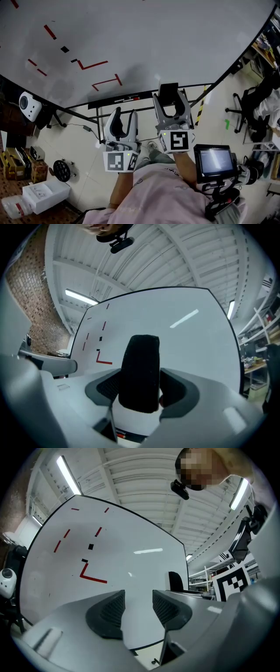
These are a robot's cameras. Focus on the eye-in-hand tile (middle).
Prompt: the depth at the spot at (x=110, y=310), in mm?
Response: Roughly 459 millimeters.

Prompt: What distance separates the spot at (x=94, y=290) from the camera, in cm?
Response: Roughly 150.1 centimeters.

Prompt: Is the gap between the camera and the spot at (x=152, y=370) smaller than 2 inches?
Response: No.

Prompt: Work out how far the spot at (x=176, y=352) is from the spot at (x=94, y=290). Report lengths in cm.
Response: Roughly 241.5 centimeters.

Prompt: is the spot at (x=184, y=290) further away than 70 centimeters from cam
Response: No.

